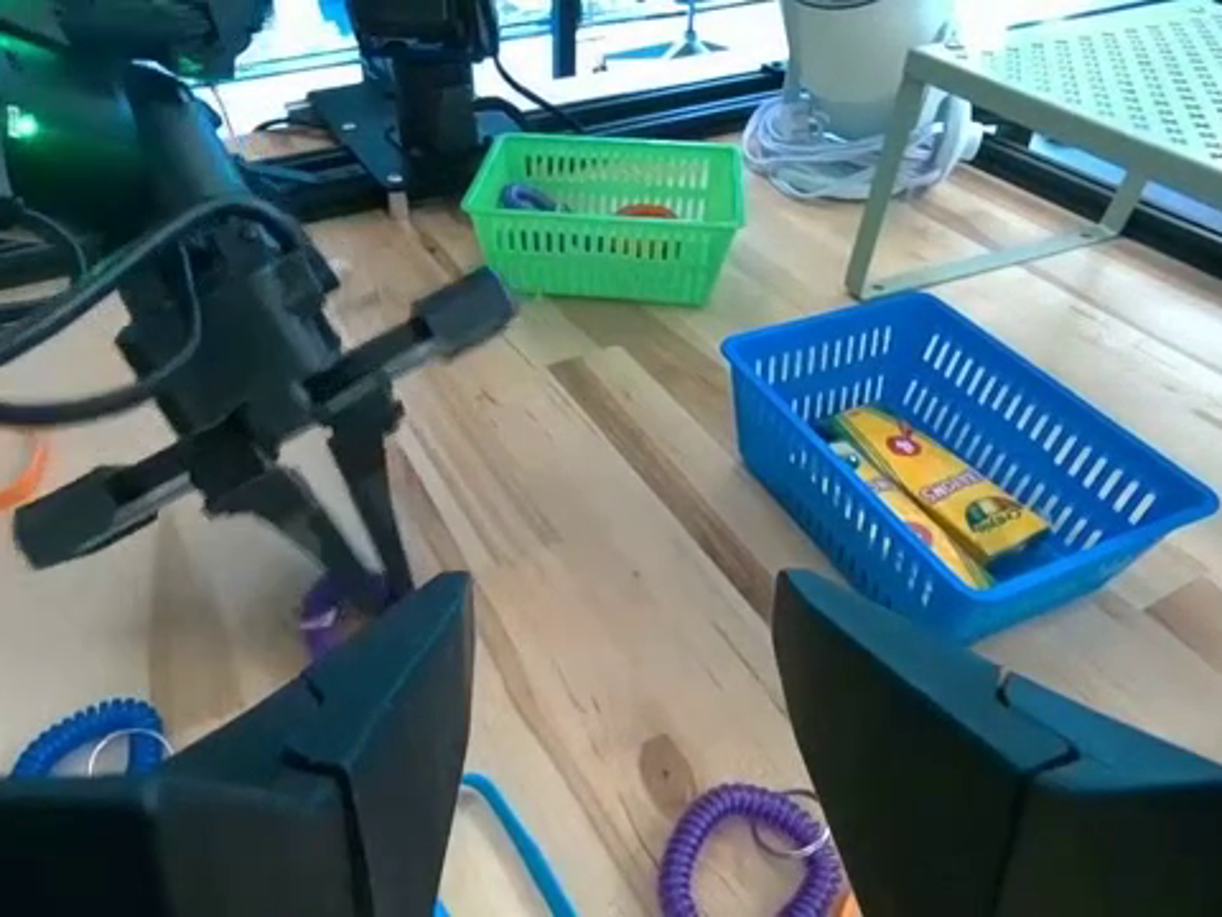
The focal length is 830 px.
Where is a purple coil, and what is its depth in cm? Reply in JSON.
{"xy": [734, 801], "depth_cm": 25.1}
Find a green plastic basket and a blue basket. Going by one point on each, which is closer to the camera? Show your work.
Green plastic basket: pixel (581, 253), depth ~ 45.8 cm
Blue basket: pixel (892, 355), depth ~ 38.7 cm
Depths: 38.7 < 45.8
Answer: blue basket
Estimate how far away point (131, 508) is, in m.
0.28
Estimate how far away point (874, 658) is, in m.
0.08
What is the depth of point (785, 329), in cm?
35.7
